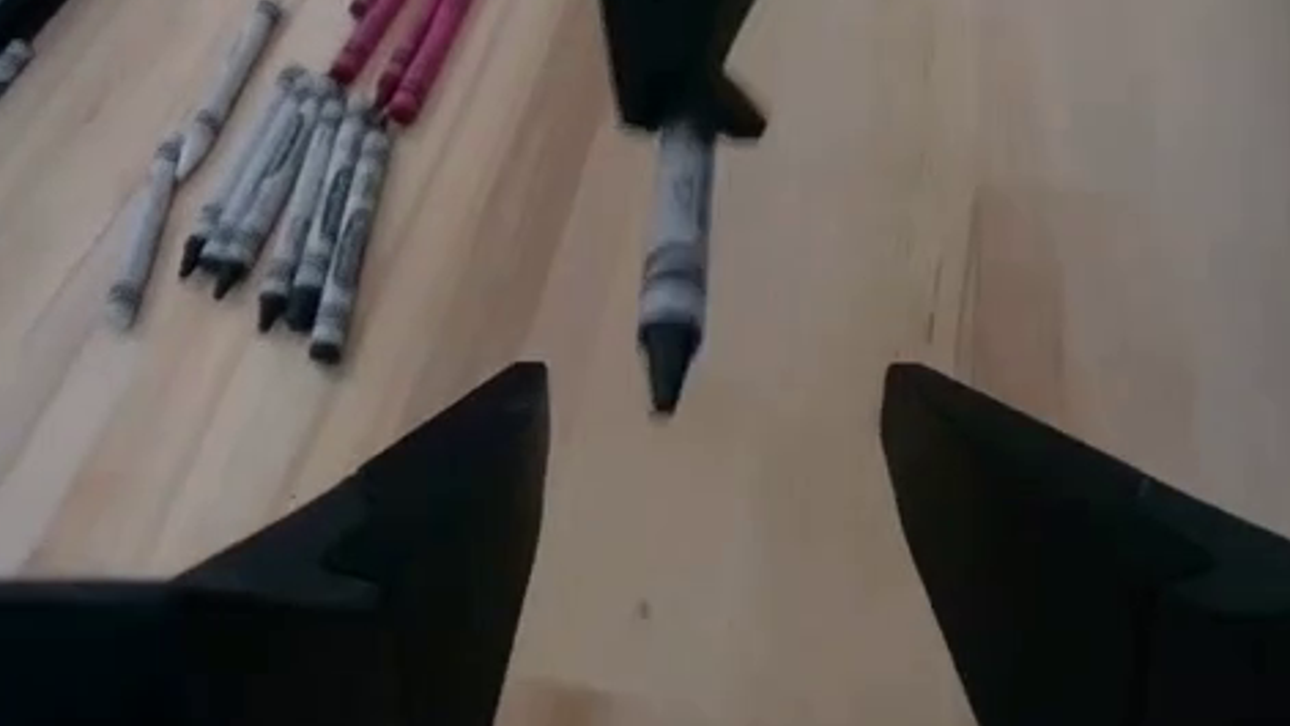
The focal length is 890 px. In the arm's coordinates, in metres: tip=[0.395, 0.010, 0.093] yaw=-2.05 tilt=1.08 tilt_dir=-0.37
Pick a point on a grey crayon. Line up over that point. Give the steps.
Grey crayon: at (9, 64)
Going straight down, the gripper lands at: (795, 648)
Error right in the image: about -0.299 m
Error up in the image: about 0.241 m
Image right, in the arm's axes = (cos(yaw), sin(yaw)) = (cos(-2.05), sin(-2.05)) = (-0.461, -0.887)
Image up, in the arm's axes = (-sin(yaw), cos(yaw)) = (0.887, -0.461)
Move = error right * image right + error up * image up = -0.299 * (-0.461, -0.887) + 0.241 * (0.887, -0.461) = (0.352, 0.154) m
New position = tip + move = (0.395, 0.010) + (0.352, 0.154) = (0.747, 0.164) m
Distance to move = sqrt(0.352^2 + 0.154^2) = 0.384 m
Lined up before moving (within 0.02 m)? 0.384 >= 0.02, so no
